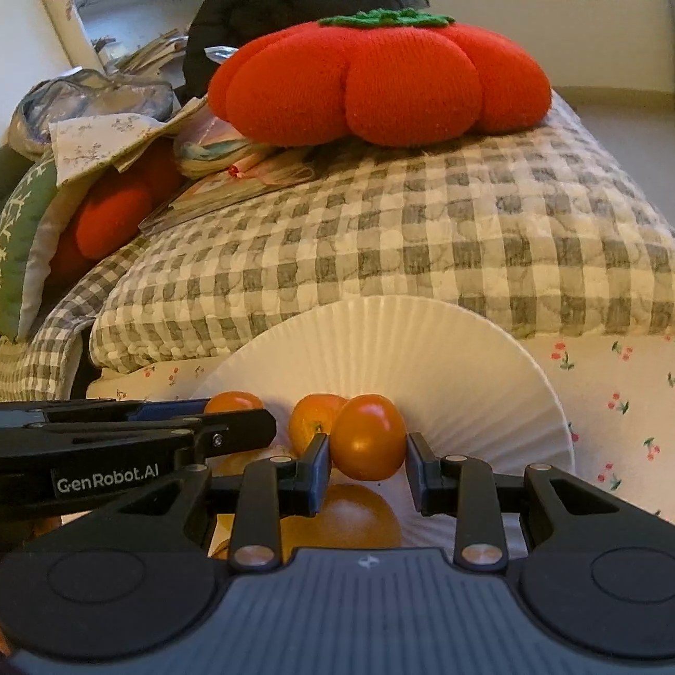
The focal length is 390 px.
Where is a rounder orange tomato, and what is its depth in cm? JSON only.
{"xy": [368, 434], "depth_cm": 13.2}
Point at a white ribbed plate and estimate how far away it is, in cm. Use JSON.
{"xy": [461, 383], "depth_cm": 17.8}
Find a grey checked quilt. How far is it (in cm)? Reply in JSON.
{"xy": [530, 230], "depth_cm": 20.5}
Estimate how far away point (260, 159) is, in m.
0.427
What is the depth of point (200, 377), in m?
0.291
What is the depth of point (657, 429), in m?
0.158
